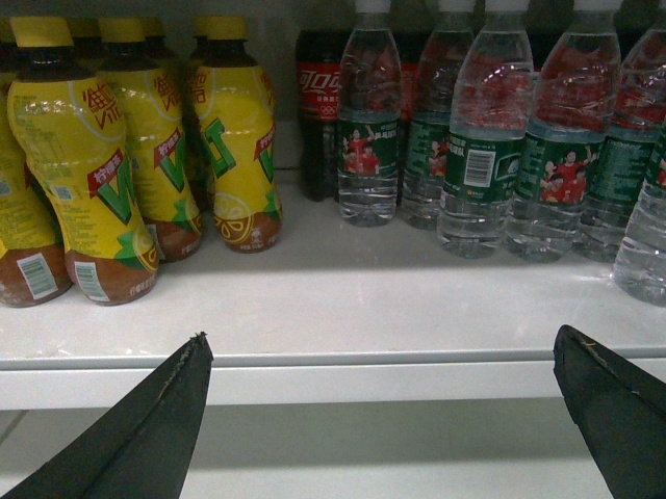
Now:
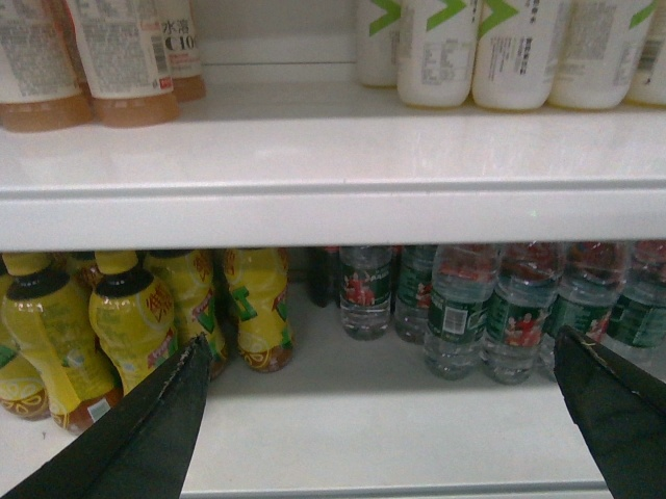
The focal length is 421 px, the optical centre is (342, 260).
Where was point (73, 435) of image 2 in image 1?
[7, 305]
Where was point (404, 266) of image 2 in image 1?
[414, 124]
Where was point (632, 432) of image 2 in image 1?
on the gripper
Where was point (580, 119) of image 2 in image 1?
out of view
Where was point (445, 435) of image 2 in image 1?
[469, 305]
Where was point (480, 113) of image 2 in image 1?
out of view
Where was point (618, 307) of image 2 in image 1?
out of view
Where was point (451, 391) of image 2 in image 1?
[472, 268]
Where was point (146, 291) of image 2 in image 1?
[83, 83]
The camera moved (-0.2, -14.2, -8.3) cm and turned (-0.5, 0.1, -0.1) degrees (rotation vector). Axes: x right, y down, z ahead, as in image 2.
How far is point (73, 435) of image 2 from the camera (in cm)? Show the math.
Same point in image 1: (7, 305)
Lens distortion: small
With the camera's turn undone = (7, 305) rotated by (0.5, -0.1, 0.1) degrees = (6, 301)
Parallax in y = 301 - 435 = -134 px
Pixels from centre = 301 - 260 = 41 px
Depth = (focal length × move down - pixels from centre × move ahead) / parallax = (421 × (-14.2) - 41 × (-8.3)) / (-134) = (-5978.2 - (-340.3)) / (-134) = -5637.9 / (-134) = 42.1 cm
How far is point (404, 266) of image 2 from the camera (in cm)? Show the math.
Same point in image 1: (414, 124)
Lens distortion: small
With the camera's turn undone = (414, 124) rotated by (0.5, -0.1, 0.1) degrees = (414, 120)
Parallax in y = 120 - 266 = -146 px
Pixels from centre = 120 - 260 = -140 px
Depth = (focal length × move down - pixels from centre × move ahead) / parallax = (421 × (-14.2) - (-140) × (-8.3)) / (-146) = (-5978.2 - 1162) / (-146) = -7140.2 / (-146) = 48.9 cm
